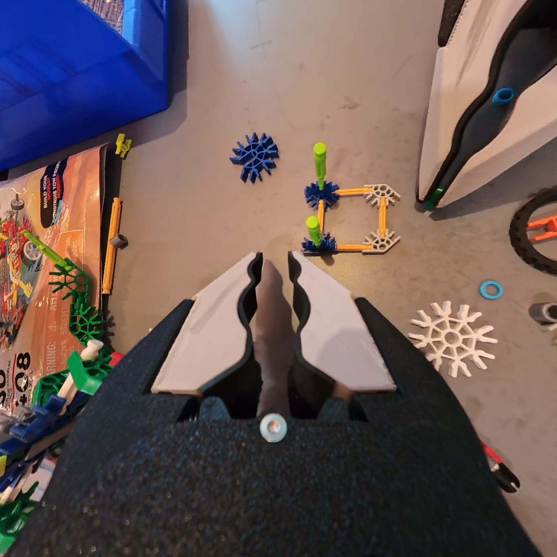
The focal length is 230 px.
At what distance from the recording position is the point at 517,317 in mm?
119

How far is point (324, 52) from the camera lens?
17.8 centimetres

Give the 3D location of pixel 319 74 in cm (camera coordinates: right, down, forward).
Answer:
(3.1, -15.3, 17.6)

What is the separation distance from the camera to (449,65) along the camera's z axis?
0.10m

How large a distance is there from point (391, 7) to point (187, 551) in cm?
28.7

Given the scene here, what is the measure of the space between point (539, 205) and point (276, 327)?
156 mm

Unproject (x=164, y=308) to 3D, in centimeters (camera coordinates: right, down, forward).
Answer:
(-8.9, 2.3, 18.2)

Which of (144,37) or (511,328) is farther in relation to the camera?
(144,37)

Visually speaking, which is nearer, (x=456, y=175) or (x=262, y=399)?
(x=456, y=175)

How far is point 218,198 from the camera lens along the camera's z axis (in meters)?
0.18

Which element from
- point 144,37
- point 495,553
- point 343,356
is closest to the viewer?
point 495,553

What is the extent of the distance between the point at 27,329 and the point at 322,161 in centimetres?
27.0

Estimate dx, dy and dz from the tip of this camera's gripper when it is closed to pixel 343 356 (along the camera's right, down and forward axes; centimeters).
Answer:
(2.0, 3.9, -8.0)

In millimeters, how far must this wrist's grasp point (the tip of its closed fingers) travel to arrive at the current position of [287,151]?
82

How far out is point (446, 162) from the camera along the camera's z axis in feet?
0.37

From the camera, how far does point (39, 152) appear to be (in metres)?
0.25

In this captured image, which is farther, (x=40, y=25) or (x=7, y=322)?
(x=7, y=322)

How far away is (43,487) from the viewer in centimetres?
11.6

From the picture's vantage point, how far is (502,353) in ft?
0.39

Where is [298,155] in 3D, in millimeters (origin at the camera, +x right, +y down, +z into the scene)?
(15, -89, 170)

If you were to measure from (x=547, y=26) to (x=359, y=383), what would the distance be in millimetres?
183

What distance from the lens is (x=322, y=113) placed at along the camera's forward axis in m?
0.17

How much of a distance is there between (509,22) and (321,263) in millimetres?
121

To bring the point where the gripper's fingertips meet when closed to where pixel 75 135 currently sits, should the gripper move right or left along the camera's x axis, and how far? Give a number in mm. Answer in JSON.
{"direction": "left", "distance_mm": 204}

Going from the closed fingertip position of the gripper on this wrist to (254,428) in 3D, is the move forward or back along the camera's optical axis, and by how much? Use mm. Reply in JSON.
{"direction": "back", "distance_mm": 100}

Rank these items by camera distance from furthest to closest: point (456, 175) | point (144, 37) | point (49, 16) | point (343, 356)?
point (144, 37) > point (49, 16) > point (456, 175) > point (343, 356)

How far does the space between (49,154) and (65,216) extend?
12.2 centimetres
